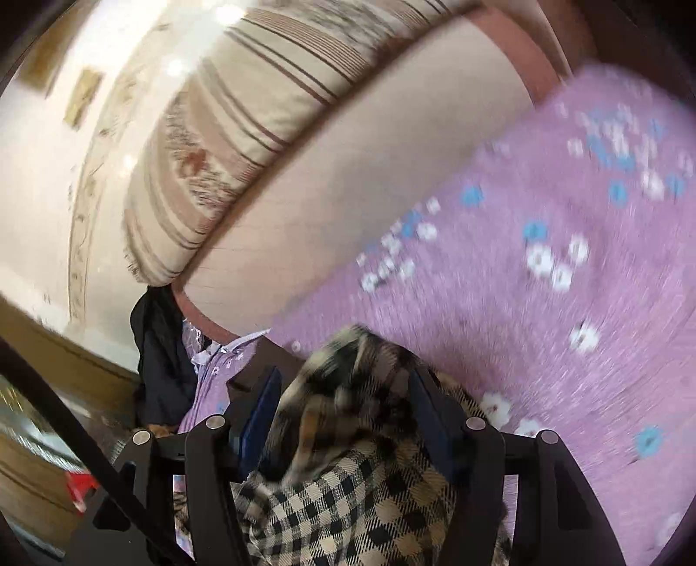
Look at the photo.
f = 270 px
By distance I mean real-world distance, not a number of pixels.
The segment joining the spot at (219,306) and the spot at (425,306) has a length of 348mm.
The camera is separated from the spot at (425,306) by 241mm.
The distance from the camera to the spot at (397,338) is 250mm.
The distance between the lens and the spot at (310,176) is 296mm.
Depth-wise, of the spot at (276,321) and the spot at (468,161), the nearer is the spot at (468,161).
